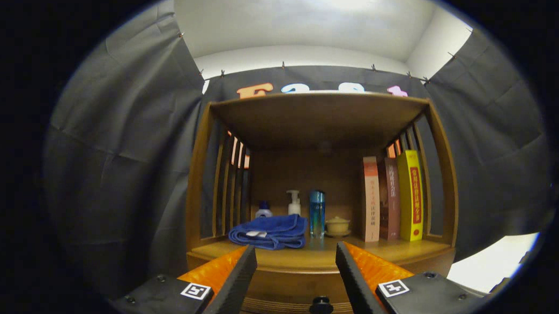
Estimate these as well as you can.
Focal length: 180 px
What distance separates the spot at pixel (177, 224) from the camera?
The spot at pixel (177, 224) sits about 38.1 inches away.
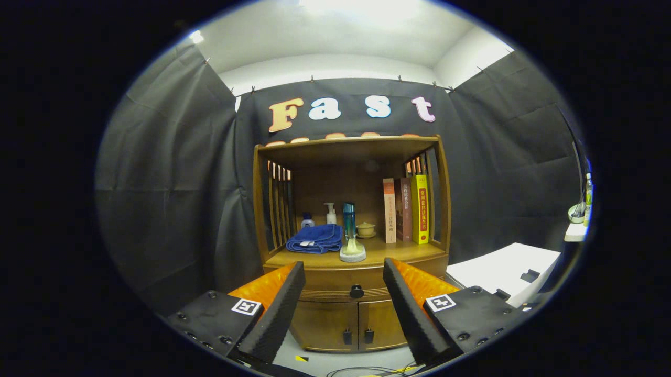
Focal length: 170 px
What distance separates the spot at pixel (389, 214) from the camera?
The spot at pixel (389, 214) sits about 27.1 inches away.
